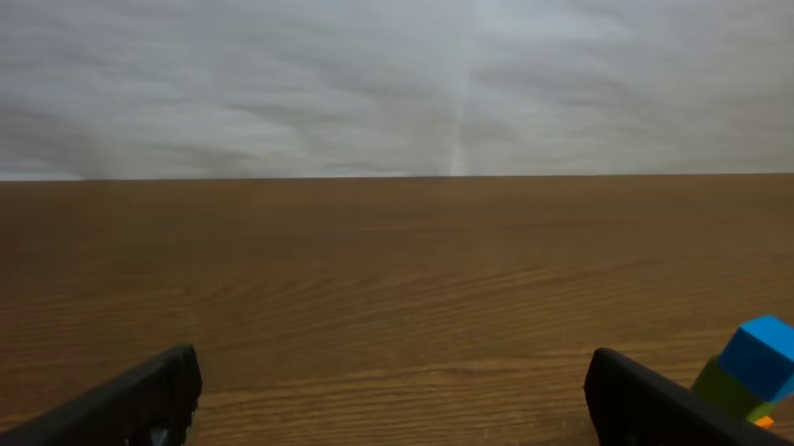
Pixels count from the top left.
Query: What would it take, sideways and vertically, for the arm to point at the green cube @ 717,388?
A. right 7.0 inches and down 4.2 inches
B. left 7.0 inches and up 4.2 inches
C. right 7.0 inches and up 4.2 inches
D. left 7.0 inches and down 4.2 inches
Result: A
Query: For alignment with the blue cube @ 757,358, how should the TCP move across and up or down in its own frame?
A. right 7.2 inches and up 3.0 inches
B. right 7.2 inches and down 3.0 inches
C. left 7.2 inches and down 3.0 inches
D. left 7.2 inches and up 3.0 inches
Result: B
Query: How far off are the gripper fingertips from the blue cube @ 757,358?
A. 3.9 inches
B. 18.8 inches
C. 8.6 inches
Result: C
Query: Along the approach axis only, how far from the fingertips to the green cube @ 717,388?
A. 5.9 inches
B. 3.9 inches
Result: B
